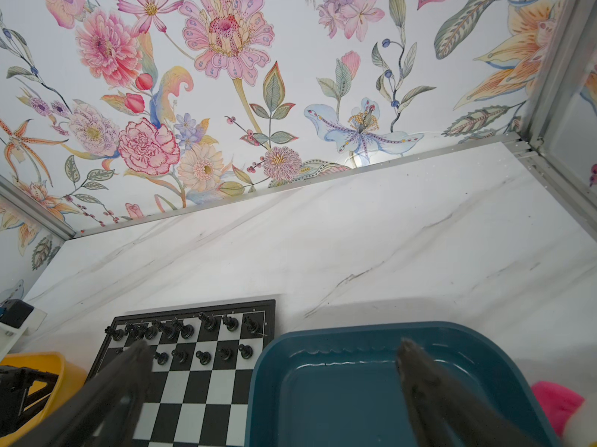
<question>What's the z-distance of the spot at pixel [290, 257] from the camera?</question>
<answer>17.5 in</answer>
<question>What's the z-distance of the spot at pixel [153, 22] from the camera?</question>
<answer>14.8 in</answer>
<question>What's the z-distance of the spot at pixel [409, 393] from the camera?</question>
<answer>3.8 in</answer>
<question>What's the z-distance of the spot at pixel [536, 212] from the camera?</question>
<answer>15.2 in</answer>
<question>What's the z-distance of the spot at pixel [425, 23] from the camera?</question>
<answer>15.5 in</answer>
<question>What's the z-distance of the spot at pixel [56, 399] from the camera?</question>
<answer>13.0 in</answer>
